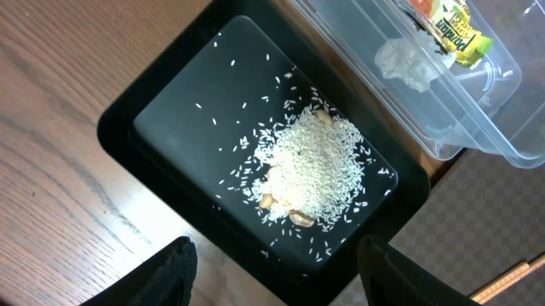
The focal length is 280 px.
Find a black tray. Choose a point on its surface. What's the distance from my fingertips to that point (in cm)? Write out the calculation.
Where the fingertips would meet: pixel (271, 251), depth ~ 9.5 cm
Black tray: pixel (159, 135), depth ~ 27.1 cm
Ahead = object depth - fingertip depth = 27.1 - 9.5 = 17.6 cm
Right of the fingertips ~ -11.2 cm
Down from the fingertips ~ -5.1 cm
Distance = sqrt(ahead**2 + right**2 + down**2) = sqrt(17.6**2 + (-11.2)**2 + (-5.1)**2) = 21.5 cm
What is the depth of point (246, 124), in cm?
28.0
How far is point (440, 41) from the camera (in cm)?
27.0
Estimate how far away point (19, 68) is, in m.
0.253
